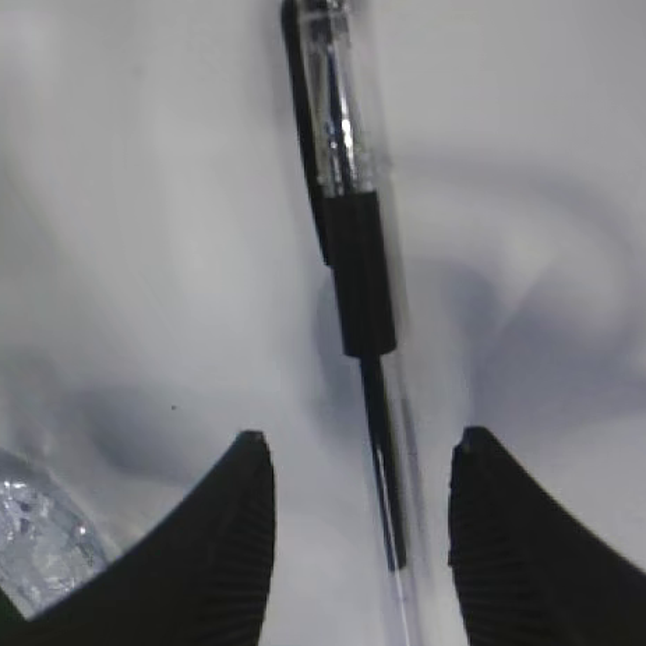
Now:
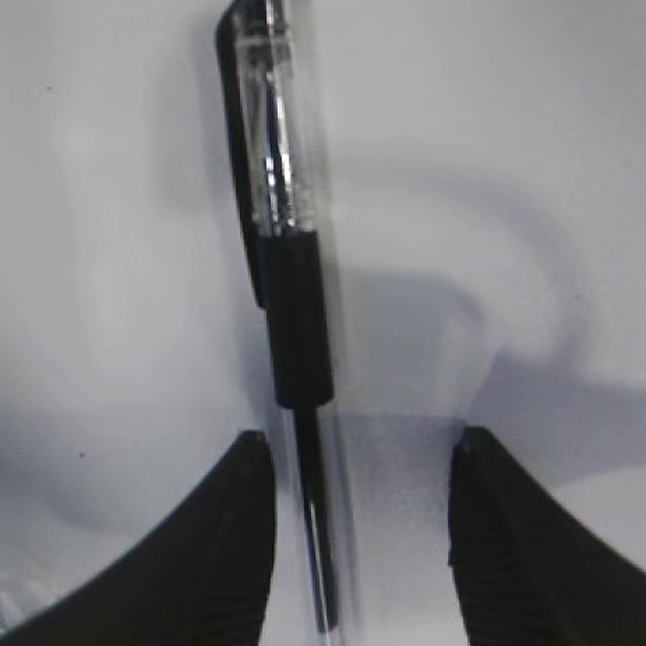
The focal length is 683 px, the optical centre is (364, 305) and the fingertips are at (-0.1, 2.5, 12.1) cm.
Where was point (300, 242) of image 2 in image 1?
[361, 200]
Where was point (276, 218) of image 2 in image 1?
[339, 179]
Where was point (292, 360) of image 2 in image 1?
[356, 312]
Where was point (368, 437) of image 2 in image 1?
[431, 387]
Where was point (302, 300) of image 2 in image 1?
[364, 256]
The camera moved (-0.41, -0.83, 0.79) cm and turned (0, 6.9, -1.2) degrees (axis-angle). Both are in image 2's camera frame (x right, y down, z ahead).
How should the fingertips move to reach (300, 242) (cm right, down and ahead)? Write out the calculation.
Match in image 1: (361, 200)
Lens distortion: small
Without the rotation = (361, 200) rotated by (0, -6.9, 1.2) degrees = (281, 198)
Disparity in y = 198 - 242 = -44 px
Pixels from centre = 198 - 305 = -107 px
Depth = (focal length × move down - pixels from centre × move ahead) / disparity = (683 × (-0.83) - (-107) × 0.79) / (-44) = (-566.89 - (-84.53)) / (-44) = -482.36 / (-44) = 11.0 cm
Right of the camera = (x - centre x) × depth / focal length = (300 - 364) × 11.0 / 683 = -1.0 cm
Down from the camera = (y - centre y) × depth / focal length = (242 - 305) × 11.0 / 683 = -1.0 cm
From the fingertips = (right, down, depth) - fingertips = (-1.0, -1.0, 11.0) - (-0.1, 2.5, 12.1) = (-0.9, -3.5, -1.1) cm
Between the fingers? no
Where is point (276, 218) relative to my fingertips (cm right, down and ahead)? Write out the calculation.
Match in image 1: (339, 179)
Lens distortion: small
Without the rotation = (339, 179) rotated by (0, -6.9, 1.2) degrees = (259, 176)
Disparity in y = 176 - 218 = -42 px
Pixels from centre = 176 - 305 = -129 px
Depth = (focal length × move down - pixels from centre × move ahead) / disparity = (683 × (-0.83) - (-129) × 0.79) / (-42) = (-566.89 - (-101.91)) / (-42) = -464.98 / (-42) = 11.1 cm
Right of the camera = (x - centre x) × depth / focal length = (276 - 364) × 11.1 / 683 = -1.4 cm
Down from the camera = (y - centre y) × depth / focal length = (218 - 305) × 11.1 / 683 = -1.4 cm
From the fingertips = (right, down, depth) - fingertips = (-1.4, -1.4, 11.1) - (-0.1, 2.5, 12.1) = (-1.3, -3.9, -1.0) cm
Between the fingers? no
